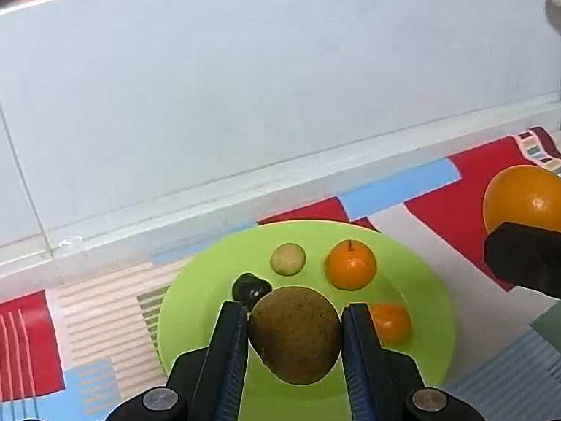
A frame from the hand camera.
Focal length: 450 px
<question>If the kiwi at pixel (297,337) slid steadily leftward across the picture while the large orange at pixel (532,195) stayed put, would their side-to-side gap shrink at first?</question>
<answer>No</answer>
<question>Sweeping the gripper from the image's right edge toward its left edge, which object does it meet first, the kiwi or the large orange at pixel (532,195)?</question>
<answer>The large orange</answer>
